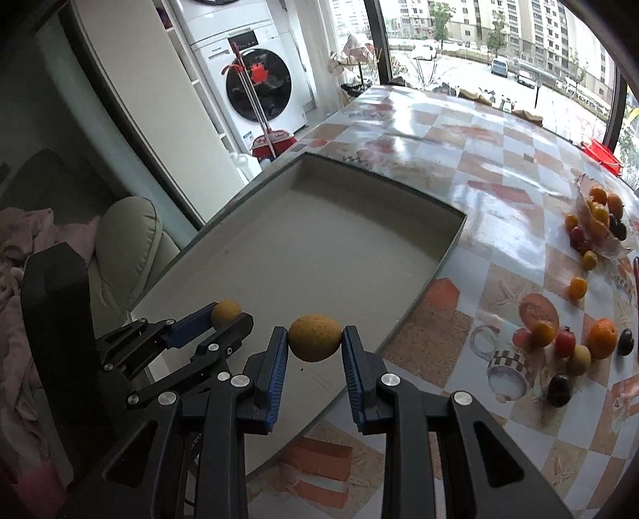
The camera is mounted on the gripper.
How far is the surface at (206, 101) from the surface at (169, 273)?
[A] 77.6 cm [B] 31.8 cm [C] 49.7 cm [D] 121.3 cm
[D]
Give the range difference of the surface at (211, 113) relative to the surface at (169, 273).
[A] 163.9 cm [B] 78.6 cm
[B]
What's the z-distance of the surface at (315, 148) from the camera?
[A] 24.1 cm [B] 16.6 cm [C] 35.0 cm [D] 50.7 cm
[C]
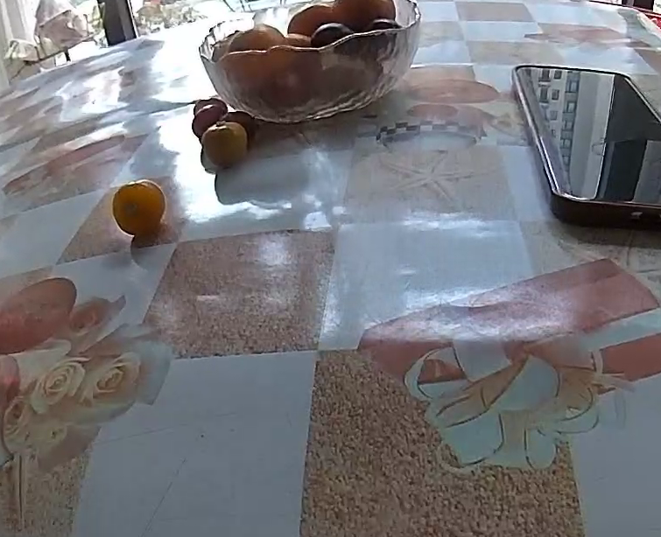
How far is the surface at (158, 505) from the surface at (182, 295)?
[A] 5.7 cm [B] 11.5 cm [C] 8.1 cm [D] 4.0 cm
[C]
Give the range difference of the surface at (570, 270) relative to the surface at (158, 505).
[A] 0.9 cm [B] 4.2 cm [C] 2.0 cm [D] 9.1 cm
[B]
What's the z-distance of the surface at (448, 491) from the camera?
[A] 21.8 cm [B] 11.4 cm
[B]
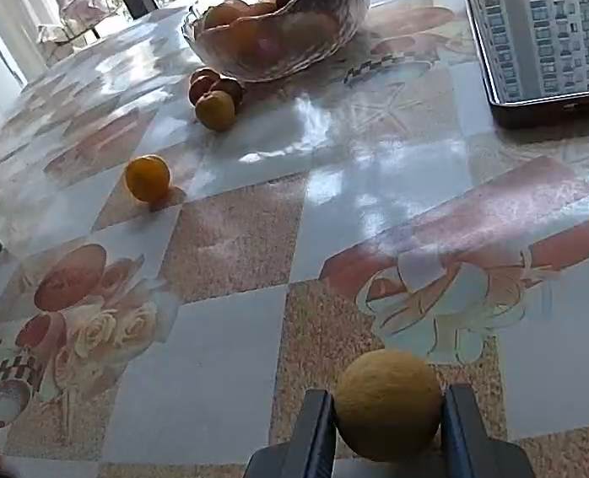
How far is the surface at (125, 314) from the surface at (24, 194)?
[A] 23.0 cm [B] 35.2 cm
[A]
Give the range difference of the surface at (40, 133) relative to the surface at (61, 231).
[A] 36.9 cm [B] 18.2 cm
[B]
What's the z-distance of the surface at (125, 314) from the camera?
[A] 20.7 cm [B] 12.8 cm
[A]
